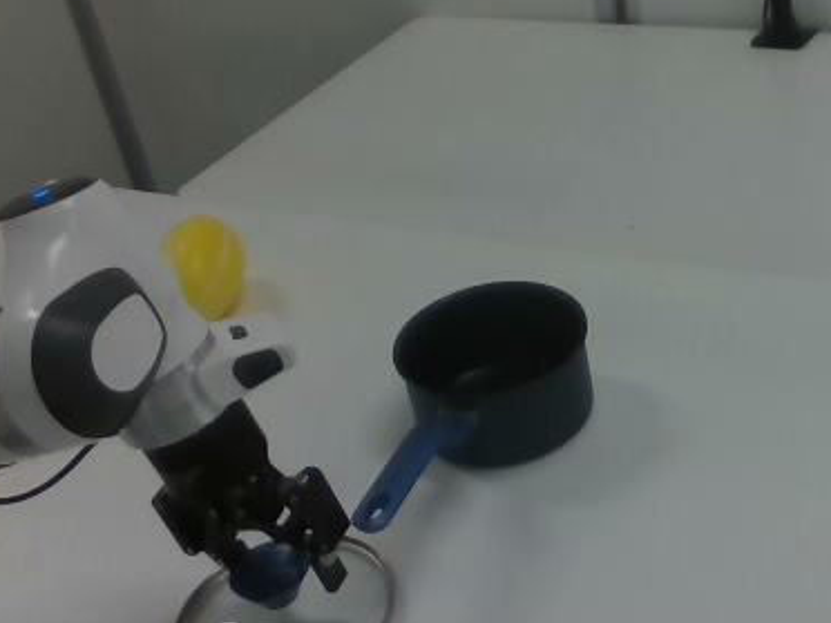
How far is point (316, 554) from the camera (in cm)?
97.1
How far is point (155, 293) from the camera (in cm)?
86.5
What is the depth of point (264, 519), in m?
0.960
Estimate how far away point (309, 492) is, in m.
0.943
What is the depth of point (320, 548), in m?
0.965
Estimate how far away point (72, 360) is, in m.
0.771
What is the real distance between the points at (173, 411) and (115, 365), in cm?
10.2
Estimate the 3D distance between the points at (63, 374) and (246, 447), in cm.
18.9
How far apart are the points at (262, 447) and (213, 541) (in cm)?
9.4
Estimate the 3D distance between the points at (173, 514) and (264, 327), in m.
0.174
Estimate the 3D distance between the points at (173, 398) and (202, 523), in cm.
17.5
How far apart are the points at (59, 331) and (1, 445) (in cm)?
8.1
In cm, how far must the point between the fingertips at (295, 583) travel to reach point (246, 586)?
3.9
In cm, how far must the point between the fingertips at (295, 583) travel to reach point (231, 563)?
5.0
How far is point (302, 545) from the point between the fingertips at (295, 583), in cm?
6.8
